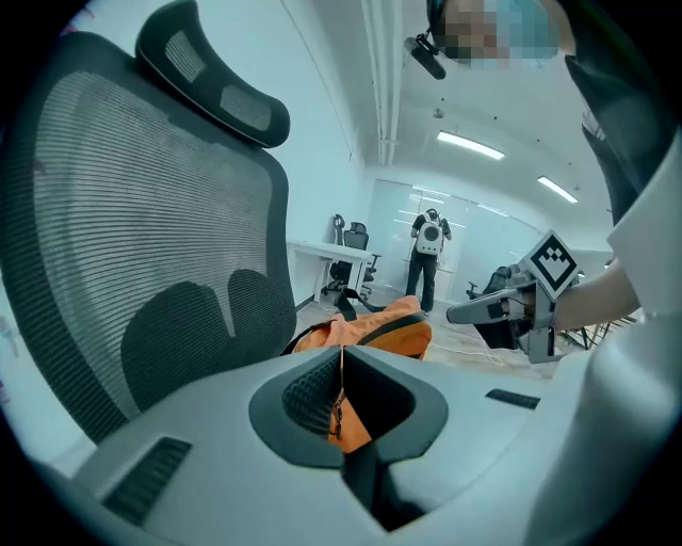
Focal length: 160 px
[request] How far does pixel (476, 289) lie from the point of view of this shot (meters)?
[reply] Roughly 2.819 meters from the viewpoint.
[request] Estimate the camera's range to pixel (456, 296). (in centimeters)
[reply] 347.9 centimeters, roughly.
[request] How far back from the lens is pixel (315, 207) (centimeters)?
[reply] It's about 156.3 centimeters away.
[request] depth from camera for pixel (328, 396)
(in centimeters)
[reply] 8.5 centimeters.
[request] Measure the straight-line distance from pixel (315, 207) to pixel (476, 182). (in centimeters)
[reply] They're about 411.9 centimeters apart.
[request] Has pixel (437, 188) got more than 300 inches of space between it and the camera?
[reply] No.
